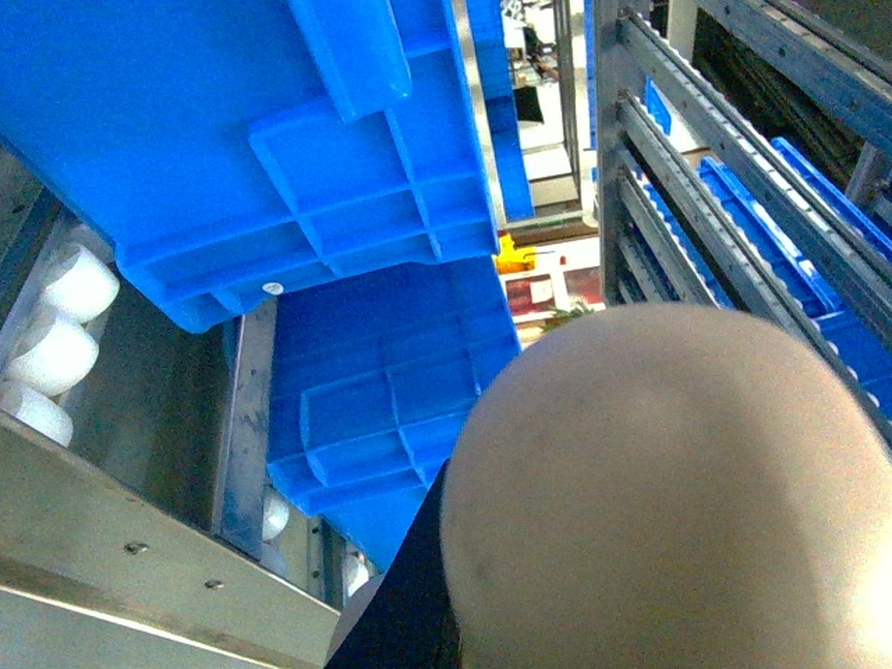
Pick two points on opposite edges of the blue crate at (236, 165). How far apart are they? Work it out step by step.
Physical size ≈ 17.1 cm
Endpoints: (29, 165), (482, 165)
Size in the image = 482 - 29 = 453 px
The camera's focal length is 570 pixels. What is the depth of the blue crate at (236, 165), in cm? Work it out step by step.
Distance = focal length × physical size / size in the image = 570 × 17.1 / 453 = 21.5 cm
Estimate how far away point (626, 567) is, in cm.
6.1
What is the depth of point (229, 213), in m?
0.235
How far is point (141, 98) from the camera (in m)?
0.190
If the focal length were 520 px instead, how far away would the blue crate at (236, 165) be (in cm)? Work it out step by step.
Distance = focal length × physical size / size in the image = 520 × 17.1 / 453 = 19.6 cm
